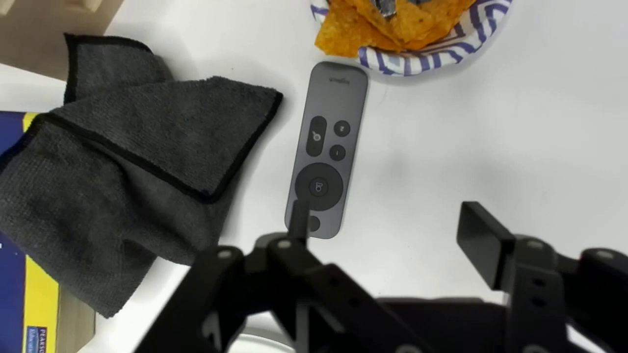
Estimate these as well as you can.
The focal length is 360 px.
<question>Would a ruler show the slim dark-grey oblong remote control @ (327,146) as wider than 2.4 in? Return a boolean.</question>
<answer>False</answer>
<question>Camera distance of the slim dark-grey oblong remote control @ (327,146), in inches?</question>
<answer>Somewhere near 11.6 in.</answer>
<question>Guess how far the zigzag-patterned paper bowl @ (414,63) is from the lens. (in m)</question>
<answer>The camera is 0.254 m from the zigzag-patterned paper bowl @ (414,63).</answer>
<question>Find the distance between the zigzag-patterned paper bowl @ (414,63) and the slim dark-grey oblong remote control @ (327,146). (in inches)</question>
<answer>About 3.6 in.</answer>
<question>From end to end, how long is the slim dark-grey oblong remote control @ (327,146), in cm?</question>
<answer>14.2 cm or so.</answer>
